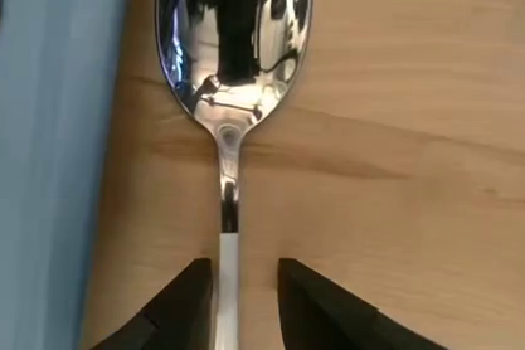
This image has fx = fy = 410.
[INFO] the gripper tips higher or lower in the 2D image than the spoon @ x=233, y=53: Lower.
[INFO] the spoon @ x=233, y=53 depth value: 10 centimeters.
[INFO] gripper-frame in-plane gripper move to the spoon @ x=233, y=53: Left 1 centimeter, then up 6 centimeters.
